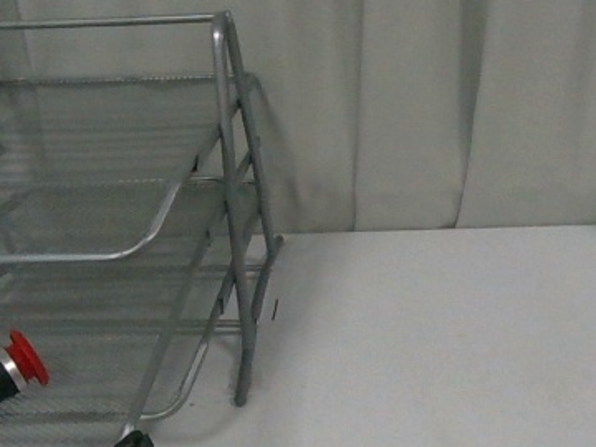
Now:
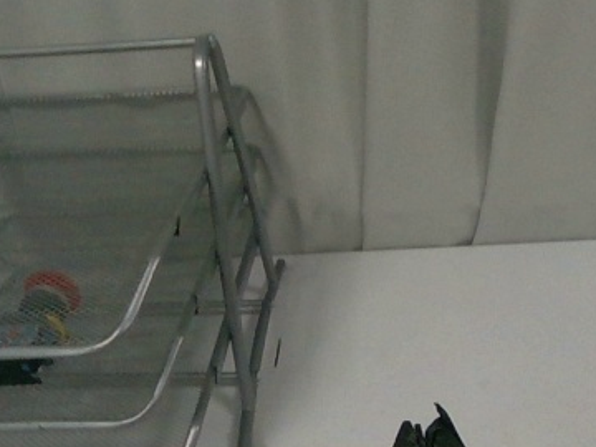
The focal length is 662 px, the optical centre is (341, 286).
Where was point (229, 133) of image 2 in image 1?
[238, 105]
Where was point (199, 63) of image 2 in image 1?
[217, 35]
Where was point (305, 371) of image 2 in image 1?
[300, 324]
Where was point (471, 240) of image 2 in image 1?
[454, 223]
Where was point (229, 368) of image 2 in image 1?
[231, 313]
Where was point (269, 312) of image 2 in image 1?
[268, 275]
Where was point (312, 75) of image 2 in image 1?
[312, 63]
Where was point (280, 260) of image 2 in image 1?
[279, 236]
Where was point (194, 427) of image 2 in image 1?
[202, 345]
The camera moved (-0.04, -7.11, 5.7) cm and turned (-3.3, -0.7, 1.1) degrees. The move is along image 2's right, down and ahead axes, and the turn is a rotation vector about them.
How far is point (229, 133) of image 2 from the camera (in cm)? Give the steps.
Same point in image 1: (238, 105)
Lens distortion: small
Corrected for the turn = (238, 105) rotated by (3.3, 0.7, -1.1) degrees = (241, 66)
Parallax in y = 66 - 133 = -67 px
Pixels from centre = 66 - 286 = -220 px
Depth = (focal length × move down - pixels from centre × move ahead) / parallax = (662 × (-7.11) - (-220) × 5.7) / (-67) = (-4706.82 - (-1254)) / (-67) = -3452.82 / (-67) = 51.5 cm
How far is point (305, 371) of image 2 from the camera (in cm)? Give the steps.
Same point in image 1: (300, 324)
Lens distortion: small
Corrected for the turn = (300, 324) rotated by (3.3, 0.7, -1.1) degrees = (309, 287)
Parallax in y = 287 - 371 = -84 px
Pixels from centre = 287 - 286 = 1 px
Depth = (focal length × move down - pixels from centre × move ahead) / parallax = (662 × (-7.11) - 1 × 5.7) / (-84) = (-4706.82 - 5.7) / (-84) = -4712.52 / (-84) = 56.1 cm
